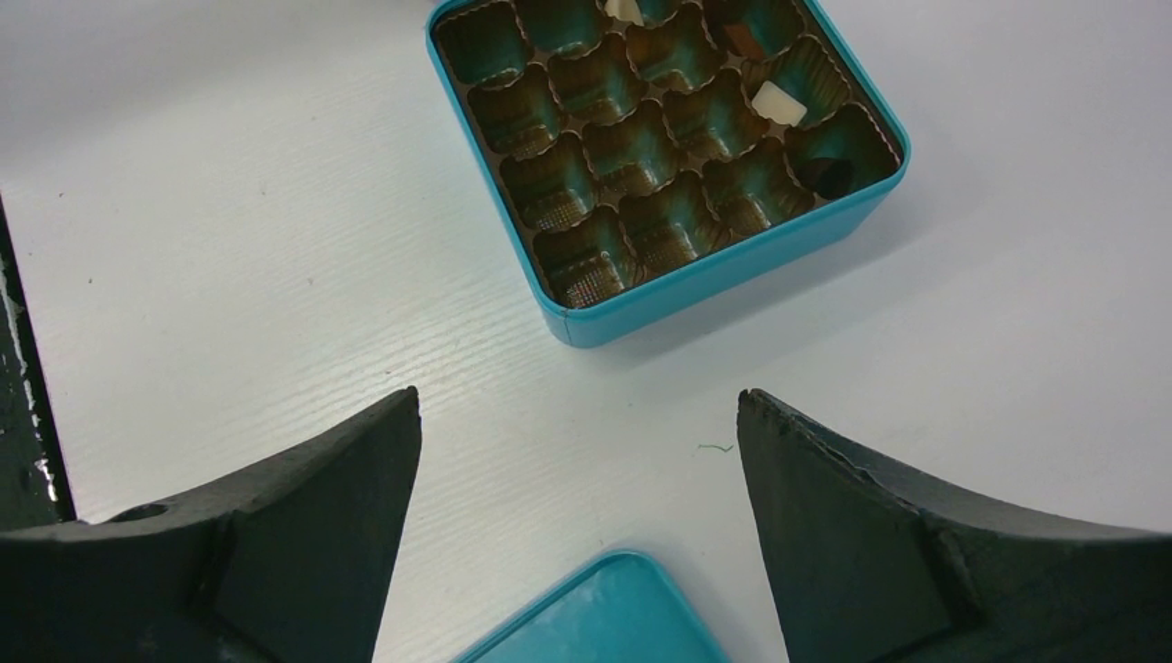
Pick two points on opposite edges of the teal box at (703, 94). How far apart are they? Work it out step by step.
Actual span ≈ 18.3 cm
Endpoints: (491, 187), (840, 36)
Apparent span = √((840 − 491)² + (187 − 36)²) = 380 px
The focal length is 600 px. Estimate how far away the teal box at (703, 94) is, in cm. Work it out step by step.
Distance = focal length × actual span / apparent span = 600 × 18.3 / 380 = 28.9 cm
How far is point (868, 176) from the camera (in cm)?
28.7
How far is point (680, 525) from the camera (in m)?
0.285
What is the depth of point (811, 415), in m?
0.296
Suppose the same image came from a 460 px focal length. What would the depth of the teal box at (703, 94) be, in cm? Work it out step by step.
Distance = focal length × actual span / apparent span = 460 × 18.3 / 380 = 22.2 cm
